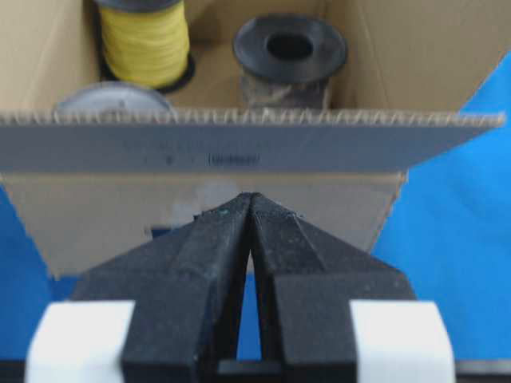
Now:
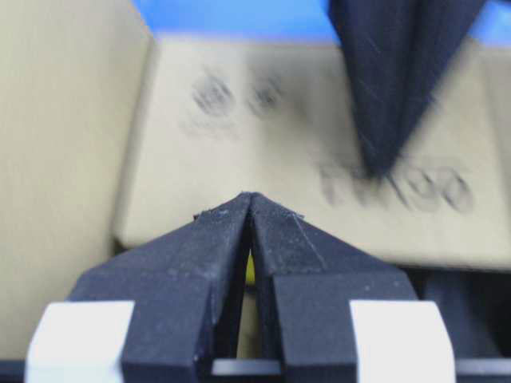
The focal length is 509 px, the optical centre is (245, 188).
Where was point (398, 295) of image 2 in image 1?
on the gripper
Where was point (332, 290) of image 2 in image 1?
on the gripper
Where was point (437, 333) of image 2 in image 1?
on the gripper
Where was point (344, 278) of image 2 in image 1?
on the gripper
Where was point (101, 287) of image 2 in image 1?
on the gripper
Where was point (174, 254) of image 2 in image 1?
on the gripper
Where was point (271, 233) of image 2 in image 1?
on the gripper
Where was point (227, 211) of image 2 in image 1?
on the gripper
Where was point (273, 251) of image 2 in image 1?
on the gripper
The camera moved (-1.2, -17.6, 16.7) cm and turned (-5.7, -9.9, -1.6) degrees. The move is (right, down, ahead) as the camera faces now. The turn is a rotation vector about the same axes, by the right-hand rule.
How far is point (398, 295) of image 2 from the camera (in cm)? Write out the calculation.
In image 1: it moves with the camera, so can't triangulate
Depth by eye ≈ 7.2 cm
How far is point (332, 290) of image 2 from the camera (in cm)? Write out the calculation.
In image 1: it moves with the camera, so can't triangulate
Depth by eye ≈ 7.3 cm
